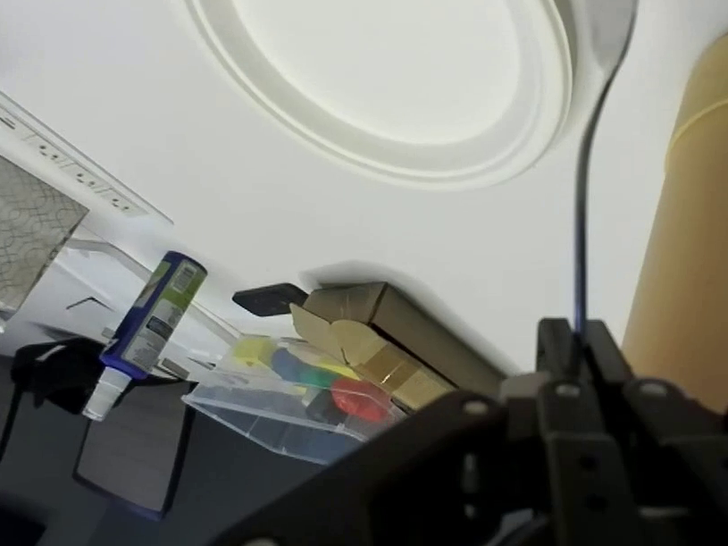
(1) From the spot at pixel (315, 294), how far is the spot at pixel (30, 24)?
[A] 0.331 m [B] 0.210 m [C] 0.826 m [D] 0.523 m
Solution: A
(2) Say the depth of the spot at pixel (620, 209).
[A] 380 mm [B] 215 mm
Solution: A
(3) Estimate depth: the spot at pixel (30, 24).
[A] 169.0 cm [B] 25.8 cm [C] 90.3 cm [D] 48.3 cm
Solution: D
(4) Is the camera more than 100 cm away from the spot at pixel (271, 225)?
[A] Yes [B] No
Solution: B
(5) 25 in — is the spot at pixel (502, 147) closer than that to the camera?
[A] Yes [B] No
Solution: A
